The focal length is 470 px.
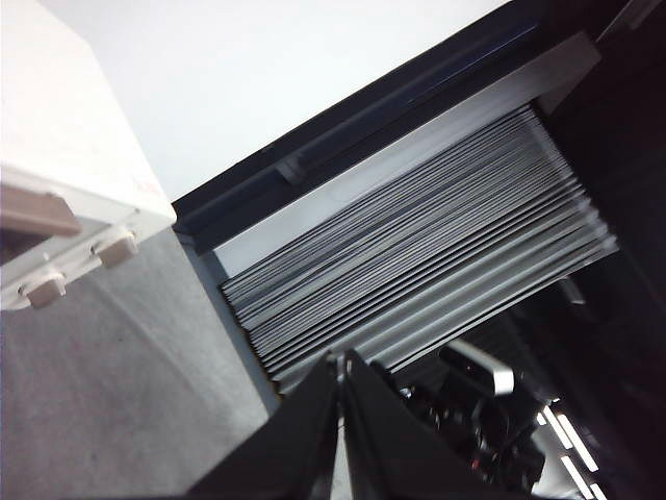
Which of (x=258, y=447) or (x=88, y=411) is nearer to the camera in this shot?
(x=258, y=447)

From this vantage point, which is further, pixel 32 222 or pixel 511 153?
pixel 511 153

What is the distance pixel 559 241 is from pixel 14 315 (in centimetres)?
329.4

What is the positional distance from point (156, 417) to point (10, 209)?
1.484 feet

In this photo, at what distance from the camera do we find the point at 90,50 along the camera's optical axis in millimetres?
457

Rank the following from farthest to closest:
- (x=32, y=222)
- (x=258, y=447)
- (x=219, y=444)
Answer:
1. (x=219, y=444)
2. (x=32, y=222)
3. (x=258, y=447)

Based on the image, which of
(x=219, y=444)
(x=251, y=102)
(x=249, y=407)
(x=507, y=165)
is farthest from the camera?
(x=507, y=165)

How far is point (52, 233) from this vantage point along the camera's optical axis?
0.931 ft

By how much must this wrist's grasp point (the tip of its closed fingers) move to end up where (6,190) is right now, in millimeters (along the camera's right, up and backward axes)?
(-179, 62, -130)

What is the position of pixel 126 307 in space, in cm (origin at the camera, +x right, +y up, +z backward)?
(-31.4, -8.4, -69.5)

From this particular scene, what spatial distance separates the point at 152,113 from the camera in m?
1.164

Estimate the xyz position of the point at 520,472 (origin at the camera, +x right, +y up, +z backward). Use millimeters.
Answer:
(156, -192, -411)

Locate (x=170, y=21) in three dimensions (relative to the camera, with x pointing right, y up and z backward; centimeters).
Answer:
(-34.3, 46.0, -95.4)

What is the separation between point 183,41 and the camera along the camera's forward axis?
101.6 centimetres

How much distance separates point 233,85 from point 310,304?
7.801ft

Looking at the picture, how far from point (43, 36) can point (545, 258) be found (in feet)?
10.771

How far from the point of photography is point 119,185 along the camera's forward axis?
356 millimetres

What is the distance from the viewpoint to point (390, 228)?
3389mm

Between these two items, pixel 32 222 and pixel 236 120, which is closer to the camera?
pixel 32 222

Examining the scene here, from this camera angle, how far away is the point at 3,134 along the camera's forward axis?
252mm

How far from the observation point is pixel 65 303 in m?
0.572

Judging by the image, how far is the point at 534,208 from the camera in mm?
3235

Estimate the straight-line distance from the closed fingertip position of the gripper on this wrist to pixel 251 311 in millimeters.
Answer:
3525

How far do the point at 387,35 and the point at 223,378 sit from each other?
3.562 ft

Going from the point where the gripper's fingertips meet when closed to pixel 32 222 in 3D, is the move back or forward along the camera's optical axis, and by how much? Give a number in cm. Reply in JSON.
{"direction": "forward", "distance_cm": 13.9}

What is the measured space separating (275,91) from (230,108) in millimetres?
138

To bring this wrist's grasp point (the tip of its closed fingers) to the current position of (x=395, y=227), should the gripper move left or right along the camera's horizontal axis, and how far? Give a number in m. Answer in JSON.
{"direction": "right", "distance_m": 0.394}
